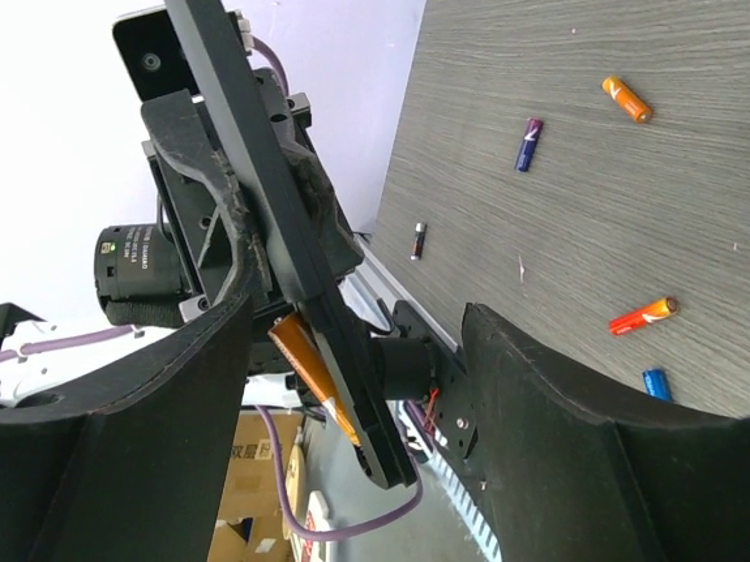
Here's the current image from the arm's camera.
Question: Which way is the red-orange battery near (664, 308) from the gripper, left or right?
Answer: That's right.

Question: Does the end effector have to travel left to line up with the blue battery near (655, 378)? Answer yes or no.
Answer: No.

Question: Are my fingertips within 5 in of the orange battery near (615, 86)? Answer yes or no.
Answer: No.

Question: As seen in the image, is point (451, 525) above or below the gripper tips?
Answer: Point (451, 525) appears below the gripper tips in the image.

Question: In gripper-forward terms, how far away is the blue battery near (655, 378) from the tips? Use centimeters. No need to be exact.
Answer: Around 5 cm to go.

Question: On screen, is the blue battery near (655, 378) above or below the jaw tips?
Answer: The blue battery near (655, 378) appears below the jaw tips in the photo.

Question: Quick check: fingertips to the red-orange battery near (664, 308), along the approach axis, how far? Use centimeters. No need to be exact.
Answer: Looks like 7 cm.

